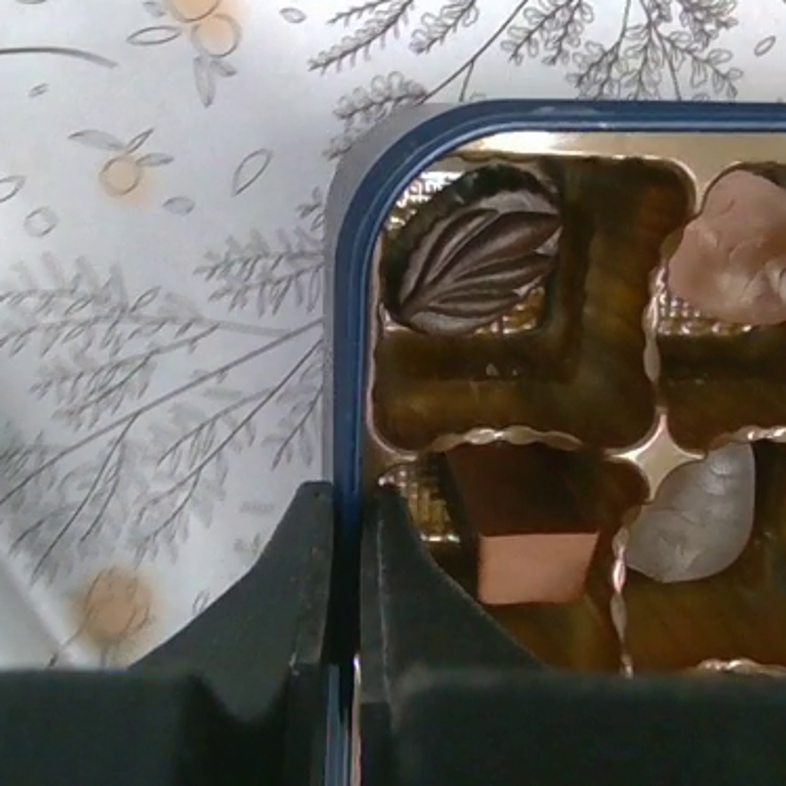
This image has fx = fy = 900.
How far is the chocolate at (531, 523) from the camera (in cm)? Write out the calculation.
Real size ≈ 2.2 cm
Endpoints: (462, 528), (590, 519)
Apparent size = √((590 − 462)² + (528 − 519)²) = 128 px
Depth = focal length × real size / apparent size = 900 × 2.2 / 128 = 15.5 cm
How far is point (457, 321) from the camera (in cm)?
15.2
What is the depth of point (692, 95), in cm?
18.8
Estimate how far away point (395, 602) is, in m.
0.09
